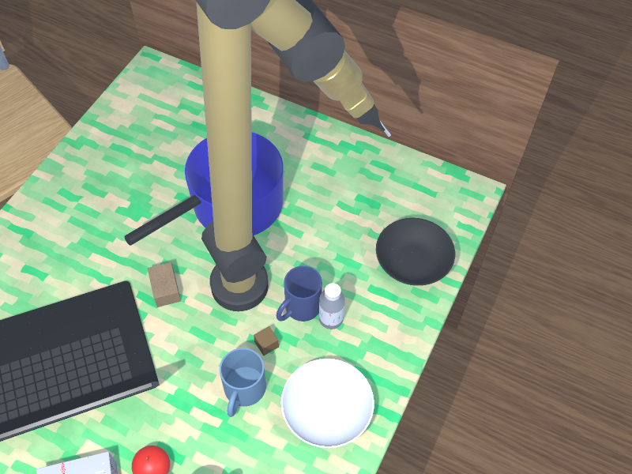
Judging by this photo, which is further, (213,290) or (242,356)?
(213,290)

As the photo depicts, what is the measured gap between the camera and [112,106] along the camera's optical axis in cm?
179.6

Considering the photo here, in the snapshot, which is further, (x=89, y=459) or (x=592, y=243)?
(x=592, y=243)

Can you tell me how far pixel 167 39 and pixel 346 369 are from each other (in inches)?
36.56

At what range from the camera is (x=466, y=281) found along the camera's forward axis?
2.065 m

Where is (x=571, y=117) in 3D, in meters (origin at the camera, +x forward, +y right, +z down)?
(2.744, 0.915, -0.429)

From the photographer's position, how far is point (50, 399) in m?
1.400

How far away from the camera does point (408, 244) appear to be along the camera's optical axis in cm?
159.5

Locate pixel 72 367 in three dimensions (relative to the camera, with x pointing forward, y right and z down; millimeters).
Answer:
(1432, -455, 244)

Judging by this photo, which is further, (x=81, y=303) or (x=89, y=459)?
(x=81, y=303)

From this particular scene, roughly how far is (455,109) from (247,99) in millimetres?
635

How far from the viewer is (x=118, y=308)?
1.500 m

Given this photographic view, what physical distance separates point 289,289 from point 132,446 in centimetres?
41.1

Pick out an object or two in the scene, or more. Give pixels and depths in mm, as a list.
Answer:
- mug [301, 287]: 1527 mm
- box [163, 284]: 1498 mm

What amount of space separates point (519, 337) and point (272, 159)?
105.9cm

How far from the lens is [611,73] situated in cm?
286.1

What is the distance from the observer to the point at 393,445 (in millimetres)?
2104

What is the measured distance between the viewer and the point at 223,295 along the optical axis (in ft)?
4.896
